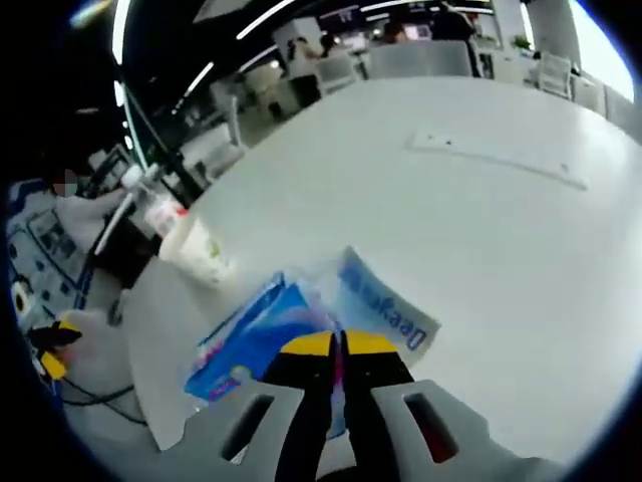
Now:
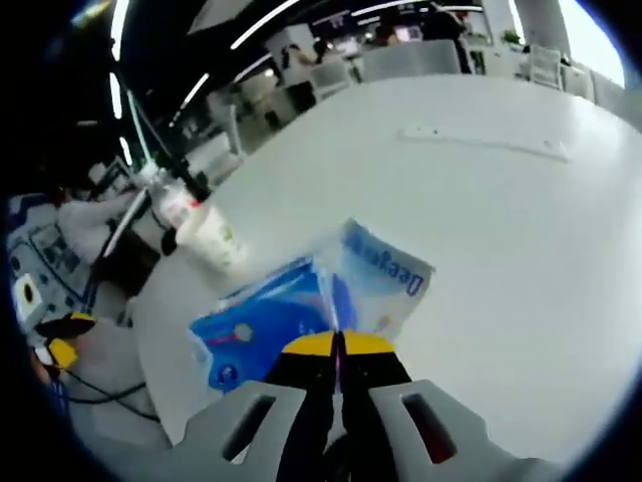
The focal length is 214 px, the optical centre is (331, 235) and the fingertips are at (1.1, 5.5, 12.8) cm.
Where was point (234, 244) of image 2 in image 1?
[221, 261]
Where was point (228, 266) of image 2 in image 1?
[216, 282]
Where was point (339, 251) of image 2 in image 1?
[335, 285]
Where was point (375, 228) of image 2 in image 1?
[376, 263]
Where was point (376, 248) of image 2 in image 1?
[378, 292]
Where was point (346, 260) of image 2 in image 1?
[342, 297]
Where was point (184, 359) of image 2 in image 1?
[173, 372]
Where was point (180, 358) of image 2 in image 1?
[169, 370]
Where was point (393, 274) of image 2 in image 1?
[394, 324]
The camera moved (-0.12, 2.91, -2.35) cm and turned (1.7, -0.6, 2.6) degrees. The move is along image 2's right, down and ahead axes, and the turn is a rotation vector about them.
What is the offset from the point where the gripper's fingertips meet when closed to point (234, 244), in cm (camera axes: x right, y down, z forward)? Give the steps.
Same point in image 1: (221, 261)
Lens distortion: too large to triangulate
Estimated depth ≈ 24.1 cm
Right of the camera ≈ -11.8 cm
Down from the camera ≈ 1.1 cm
Offset = (right, down, depth) - fingertips = (-11.8, 1.1, 24.1) - (1.1, 5.5, 12.8) = (-12.9, -4.4, 11.3) cm
Would closing now pinch that exact spot? no
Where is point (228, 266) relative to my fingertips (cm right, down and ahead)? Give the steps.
Same point in image 1: (216, 282)
Lens distortion: too large to triangulate
Estimated depth ≈ 24.0 cm
Right of the camera ≈ -12.7 cm
Down from the camera ≈ 3.8 cm
Offset = (right, down, depth) - fingertips = (-12.7, 3.8, 24.0) - (1.1, 5.5, 12.8) = (-13.8, -1.7, 11.2) cm
Would closing now pinch that exact spot? no
